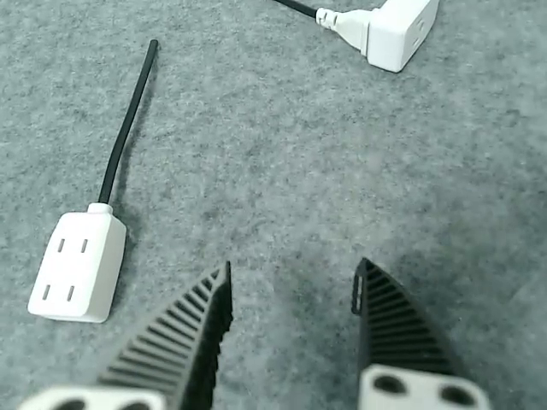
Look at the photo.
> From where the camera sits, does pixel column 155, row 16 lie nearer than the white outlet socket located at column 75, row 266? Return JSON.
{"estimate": false}
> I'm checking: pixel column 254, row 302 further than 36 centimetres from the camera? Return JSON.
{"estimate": false}
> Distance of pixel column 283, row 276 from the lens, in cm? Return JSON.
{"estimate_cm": 16.1}
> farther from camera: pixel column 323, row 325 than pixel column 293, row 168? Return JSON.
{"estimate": false}
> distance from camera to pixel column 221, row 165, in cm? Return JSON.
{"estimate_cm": 18.7}
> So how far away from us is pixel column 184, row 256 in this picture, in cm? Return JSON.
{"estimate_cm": 17.1}
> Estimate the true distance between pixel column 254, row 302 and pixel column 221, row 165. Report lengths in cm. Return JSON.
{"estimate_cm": 6.8}
